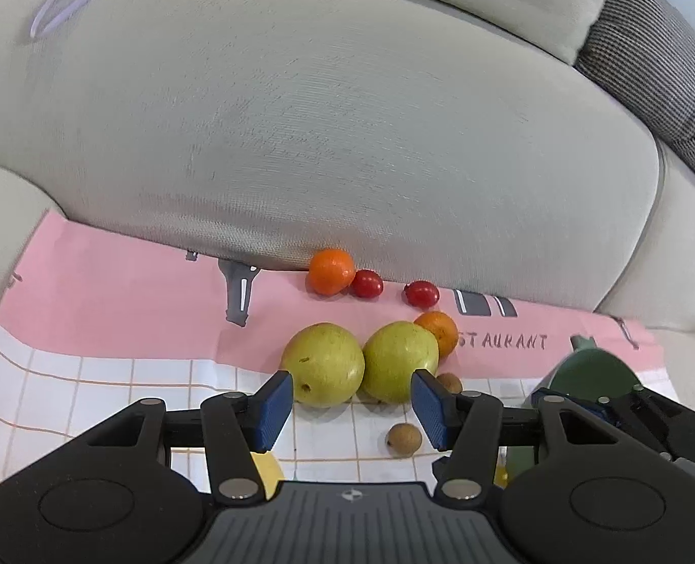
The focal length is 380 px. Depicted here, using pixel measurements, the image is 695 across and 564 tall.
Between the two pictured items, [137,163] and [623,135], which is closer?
[137,163]

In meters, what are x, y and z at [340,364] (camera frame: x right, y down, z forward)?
(-0.005, 0.060, 0.271)

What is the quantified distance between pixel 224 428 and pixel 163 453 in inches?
0.65

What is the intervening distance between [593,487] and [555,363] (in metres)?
0.40

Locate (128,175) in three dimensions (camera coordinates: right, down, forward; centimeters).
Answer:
(-20.2, -9.9, 30.0)

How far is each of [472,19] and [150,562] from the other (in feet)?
1.41

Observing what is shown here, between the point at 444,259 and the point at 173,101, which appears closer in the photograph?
the point at 173,101

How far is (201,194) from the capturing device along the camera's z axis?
1.062 ft

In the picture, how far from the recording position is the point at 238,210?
1.112ft

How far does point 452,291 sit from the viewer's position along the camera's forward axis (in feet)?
1.39

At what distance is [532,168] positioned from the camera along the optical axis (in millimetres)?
360

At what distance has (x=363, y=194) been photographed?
0.35 m

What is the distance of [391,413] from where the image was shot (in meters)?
0.30

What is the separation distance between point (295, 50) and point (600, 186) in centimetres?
38.2

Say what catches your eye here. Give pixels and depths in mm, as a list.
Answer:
- sofa (350, 127): 313 mm
- cloth (95, 356): 240 mm
- green colander (594, 376): 318 mm

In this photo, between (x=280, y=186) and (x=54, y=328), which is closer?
(x=54, y=328)

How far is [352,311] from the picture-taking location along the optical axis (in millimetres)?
360

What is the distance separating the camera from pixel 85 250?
29.5 cm
